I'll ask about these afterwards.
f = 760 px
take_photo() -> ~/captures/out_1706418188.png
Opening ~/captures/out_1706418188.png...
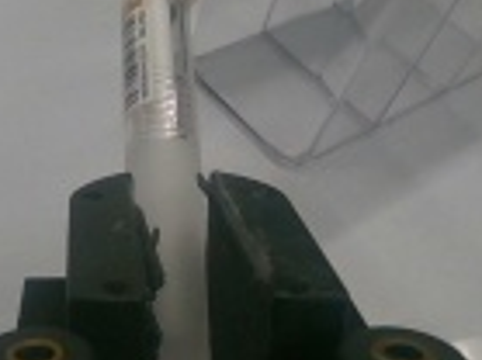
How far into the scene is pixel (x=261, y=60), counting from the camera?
That's 0.245 m.

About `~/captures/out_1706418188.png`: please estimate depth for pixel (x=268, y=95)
Roughly 0.248 m from the viewpoint.

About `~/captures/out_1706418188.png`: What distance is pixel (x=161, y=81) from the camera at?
Close to 0.115 m.

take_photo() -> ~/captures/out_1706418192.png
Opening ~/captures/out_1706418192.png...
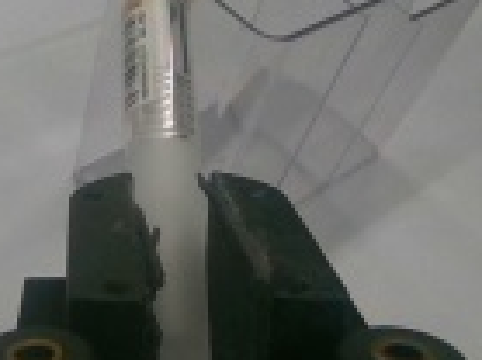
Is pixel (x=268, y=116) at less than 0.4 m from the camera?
yes

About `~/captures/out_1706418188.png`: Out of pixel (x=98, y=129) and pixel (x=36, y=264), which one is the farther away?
Pixel (x=98, y=129), it's more distant.

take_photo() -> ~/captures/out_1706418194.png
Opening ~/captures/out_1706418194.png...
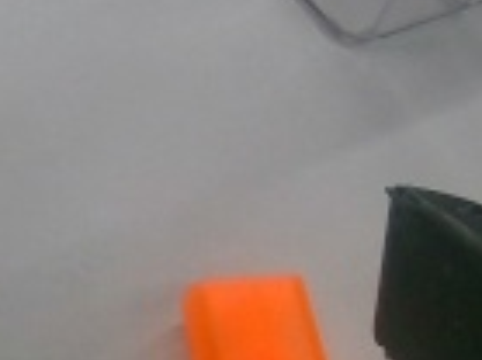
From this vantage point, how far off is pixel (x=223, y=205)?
Roughly 0.173 m from the viewpoint.

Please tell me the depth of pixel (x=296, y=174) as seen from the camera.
Its depth is about 0.184 m.

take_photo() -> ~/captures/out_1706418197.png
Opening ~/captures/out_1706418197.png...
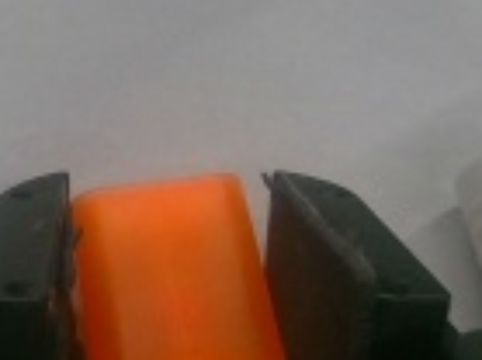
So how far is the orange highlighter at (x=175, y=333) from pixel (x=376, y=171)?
I'd say 0.054 m.

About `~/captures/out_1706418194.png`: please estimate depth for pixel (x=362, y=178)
Around 0.189 m.

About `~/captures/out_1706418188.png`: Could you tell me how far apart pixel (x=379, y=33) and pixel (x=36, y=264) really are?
The distance is about 0.114 m.

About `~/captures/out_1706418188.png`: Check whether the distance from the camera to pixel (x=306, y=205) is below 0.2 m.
no

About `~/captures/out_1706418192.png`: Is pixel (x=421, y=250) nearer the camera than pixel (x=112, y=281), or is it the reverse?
Pixel (x=112, y=281) is nearer.

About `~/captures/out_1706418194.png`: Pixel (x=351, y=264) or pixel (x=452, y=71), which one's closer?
The closer one is pixel (x=351, y=264).

